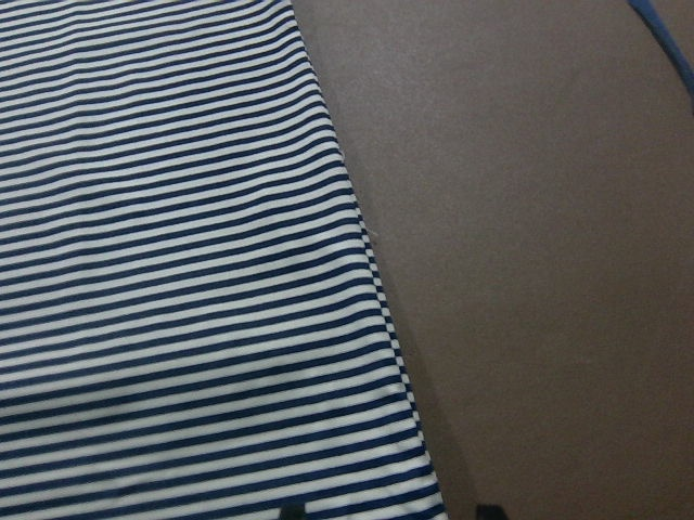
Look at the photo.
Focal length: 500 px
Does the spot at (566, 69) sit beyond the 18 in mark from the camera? No.
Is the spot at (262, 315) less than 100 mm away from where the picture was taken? No.
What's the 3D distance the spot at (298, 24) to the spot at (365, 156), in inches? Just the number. 3.2
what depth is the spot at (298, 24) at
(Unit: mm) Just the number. 246
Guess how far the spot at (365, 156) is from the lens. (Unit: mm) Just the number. 218
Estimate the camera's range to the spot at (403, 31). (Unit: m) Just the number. 0.240
